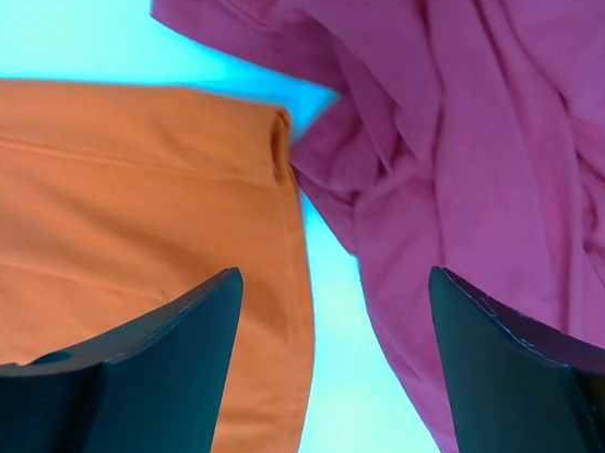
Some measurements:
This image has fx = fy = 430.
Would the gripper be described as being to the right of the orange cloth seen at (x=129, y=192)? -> Yes
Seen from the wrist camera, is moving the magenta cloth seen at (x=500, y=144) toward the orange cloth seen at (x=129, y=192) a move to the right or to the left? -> Left
